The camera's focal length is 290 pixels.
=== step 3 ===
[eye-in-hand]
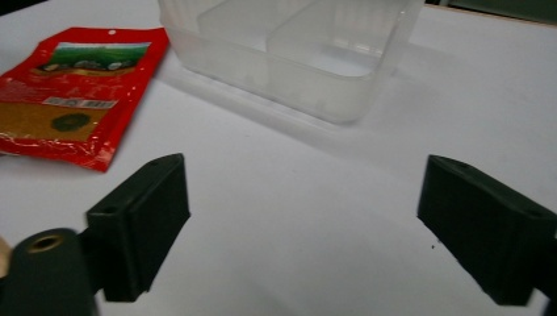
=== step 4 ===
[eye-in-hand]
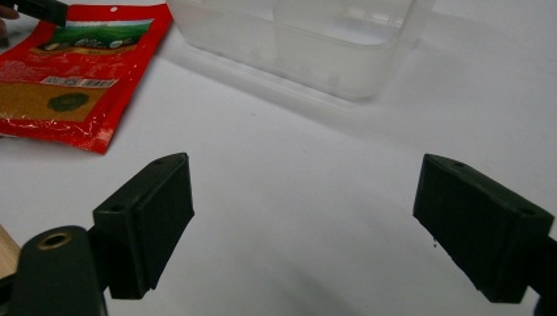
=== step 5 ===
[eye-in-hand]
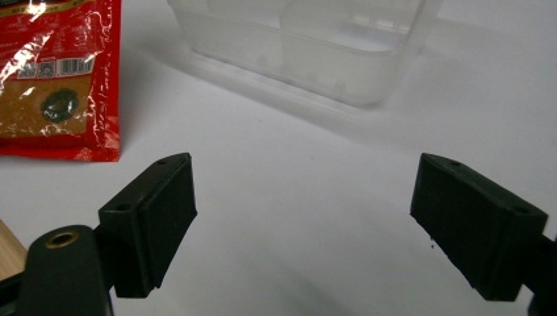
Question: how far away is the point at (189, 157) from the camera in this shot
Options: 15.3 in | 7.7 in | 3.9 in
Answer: 3.9 in

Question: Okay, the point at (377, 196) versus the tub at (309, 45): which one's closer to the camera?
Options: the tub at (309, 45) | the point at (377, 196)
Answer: the point at (377, 196)

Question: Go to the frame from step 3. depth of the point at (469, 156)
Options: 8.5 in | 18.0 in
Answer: 8.5 in

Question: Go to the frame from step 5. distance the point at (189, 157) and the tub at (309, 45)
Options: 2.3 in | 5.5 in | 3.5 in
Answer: 5.5 in

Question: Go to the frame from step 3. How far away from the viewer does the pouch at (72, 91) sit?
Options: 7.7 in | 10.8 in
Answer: 10.8 in

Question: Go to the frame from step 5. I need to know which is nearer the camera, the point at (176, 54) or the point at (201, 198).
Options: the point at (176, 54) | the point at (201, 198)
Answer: the point at (201, 198)

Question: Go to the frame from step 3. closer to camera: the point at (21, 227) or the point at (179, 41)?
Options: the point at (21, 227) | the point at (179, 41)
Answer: the point at (21, 227)

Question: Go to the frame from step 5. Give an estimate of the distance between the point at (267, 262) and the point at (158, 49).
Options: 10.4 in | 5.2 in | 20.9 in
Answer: 10.4 in

